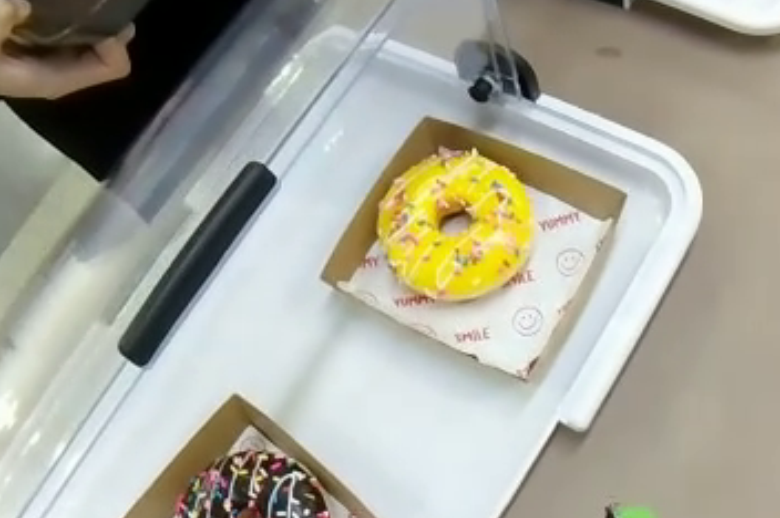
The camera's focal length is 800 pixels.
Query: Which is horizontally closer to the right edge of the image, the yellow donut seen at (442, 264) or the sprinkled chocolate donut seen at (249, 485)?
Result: the yellow donut
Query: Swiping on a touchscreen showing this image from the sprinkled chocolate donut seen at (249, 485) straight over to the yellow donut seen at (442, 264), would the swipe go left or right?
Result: right
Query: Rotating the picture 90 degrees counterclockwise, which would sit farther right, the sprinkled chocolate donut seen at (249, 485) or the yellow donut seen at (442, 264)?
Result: the sprinkled chocolate donut
